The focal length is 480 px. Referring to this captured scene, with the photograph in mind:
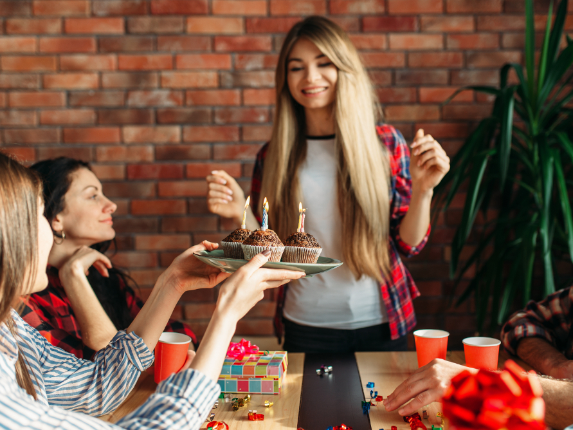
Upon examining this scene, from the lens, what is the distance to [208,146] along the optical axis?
8.01 feet

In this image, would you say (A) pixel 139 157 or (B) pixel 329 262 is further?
(A) pixel 139 157

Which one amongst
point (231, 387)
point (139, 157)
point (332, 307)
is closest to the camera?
point (231, 387)

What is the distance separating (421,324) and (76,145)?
1.99 meters

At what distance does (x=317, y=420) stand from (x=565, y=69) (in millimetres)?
1783

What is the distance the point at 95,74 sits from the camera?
2.43m

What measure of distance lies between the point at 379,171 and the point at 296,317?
62cm

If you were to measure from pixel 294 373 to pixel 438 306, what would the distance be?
137 cm

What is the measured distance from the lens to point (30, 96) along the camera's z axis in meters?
2.45

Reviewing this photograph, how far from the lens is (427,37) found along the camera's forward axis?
2359 mm

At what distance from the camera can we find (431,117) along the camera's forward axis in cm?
238

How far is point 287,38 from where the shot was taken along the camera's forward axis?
1.79 meters

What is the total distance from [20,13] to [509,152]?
2.40 m

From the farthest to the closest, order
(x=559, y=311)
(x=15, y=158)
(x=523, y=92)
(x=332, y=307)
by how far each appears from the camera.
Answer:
(x=523, y=92) > (x=332, y=307) > (x=559, y=311) > (x=15, y=158)

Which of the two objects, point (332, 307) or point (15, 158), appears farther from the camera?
point (332, 307)

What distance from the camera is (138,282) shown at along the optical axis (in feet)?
8.15

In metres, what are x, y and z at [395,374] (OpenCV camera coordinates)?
(0.29, 0.43, 1.28)

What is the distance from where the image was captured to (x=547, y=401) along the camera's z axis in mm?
943

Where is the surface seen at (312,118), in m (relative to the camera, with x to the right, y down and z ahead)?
(0.10, -0.38, 1.89)

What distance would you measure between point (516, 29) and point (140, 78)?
187cm

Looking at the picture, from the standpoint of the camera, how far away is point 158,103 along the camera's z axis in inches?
95.7

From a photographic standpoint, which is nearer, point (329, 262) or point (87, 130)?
point (329, 262)

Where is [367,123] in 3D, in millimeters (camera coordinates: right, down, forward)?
(298, -334, 1766)
